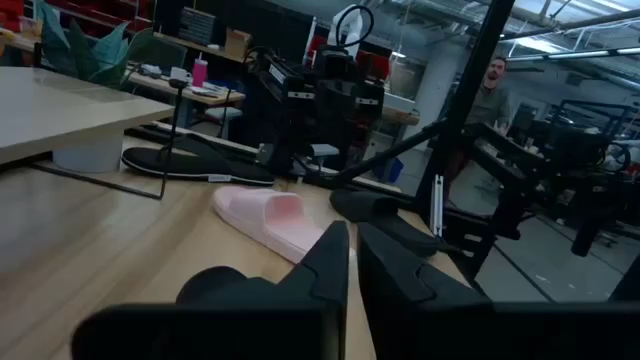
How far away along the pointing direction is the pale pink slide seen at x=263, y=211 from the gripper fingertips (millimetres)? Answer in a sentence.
The fingertips would draw level with the pale pink slide seen at x=263, y=211 after a forward move of 325 millimetres.

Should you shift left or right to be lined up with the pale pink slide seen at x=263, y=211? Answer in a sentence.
The side of the gripper that the pale pink slide seen at x=263, y=211 is on is the left.

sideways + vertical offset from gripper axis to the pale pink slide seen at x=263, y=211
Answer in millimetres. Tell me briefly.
Move 96 millimetres to the left and 141 millimetres down.

